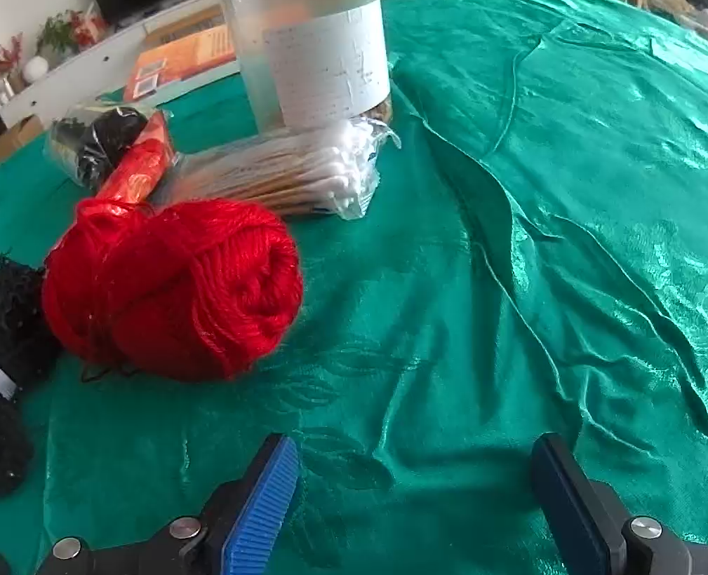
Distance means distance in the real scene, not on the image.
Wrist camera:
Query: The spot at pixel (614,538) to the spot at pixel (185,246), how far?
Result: It comes to 12.9 cm.
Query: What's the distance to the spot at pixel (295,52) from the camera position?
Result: The spot at pixel (295,52) sits about 19.4 cm away.
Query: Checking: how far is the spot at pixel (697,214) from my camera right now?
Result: It's about 16.5 cm away.
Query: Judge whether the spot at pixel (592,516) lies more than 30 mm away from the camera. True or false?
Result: true
